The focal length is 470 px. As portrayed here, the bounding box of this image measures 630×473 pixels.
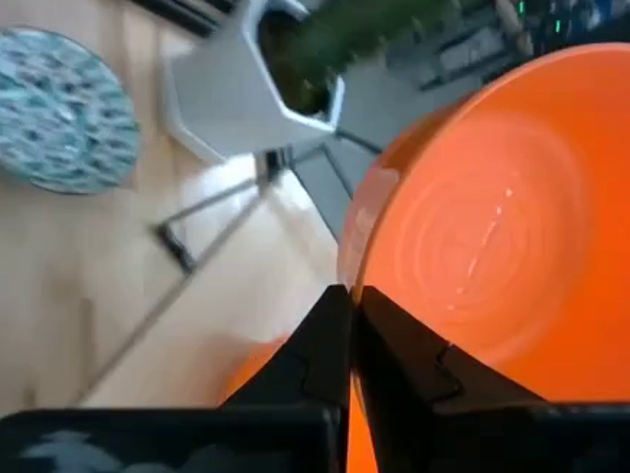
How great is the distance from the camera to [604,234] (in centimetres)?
16.5

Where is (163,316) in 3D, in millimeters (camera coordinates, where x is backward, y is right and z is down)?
(-244, -79, 41)

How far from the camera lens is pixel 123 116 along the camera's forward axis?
14.79 inches

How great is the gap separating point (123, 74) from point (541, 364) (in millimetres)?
429

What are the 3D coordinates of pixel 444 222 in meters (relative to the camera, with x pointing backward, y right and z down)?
(-0.151, 0.042, -0.004)

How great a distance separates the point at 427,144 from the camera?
107 millimetres

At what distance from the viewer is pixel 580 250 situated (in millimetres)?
168

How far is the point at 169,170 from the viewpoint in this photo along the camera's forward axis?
45.9 centimetres

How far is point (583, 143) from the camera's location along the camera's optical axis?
0.15 meters

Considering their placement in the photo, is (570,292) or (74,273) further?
(74,273)

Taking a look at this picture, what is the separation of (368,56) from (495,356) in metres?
0.30

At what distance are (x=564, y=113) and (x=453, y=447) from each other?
12.3 cm

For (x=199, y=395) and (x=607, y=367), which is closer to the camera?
(x=607, y=367)

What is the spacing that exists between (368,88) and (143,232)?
2.41m

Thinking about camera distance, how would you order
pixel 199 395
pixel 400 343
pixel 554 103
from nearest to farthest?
1. pixel 400 343
2. pixel 554 103
3. pixel 199 395

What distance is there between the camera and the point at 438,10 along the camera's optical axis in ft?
1.13

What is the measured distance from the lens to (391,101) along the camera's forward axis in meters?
2.86

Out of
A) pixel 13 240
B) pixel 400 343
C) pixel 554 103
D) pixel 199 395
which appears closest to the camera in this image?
pixel 400 343

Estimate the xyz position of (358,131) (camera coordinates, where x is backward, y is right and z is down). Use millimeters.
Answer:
(-2418, 223, -538)

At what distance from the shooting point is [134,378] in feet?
0.73

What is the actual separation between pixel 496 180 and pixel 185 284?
17.7cm

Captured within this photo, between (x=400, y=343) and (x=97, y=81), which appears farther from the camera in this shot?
(x=97, y=81)

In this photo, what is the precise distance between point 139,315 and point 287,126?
0.676ft
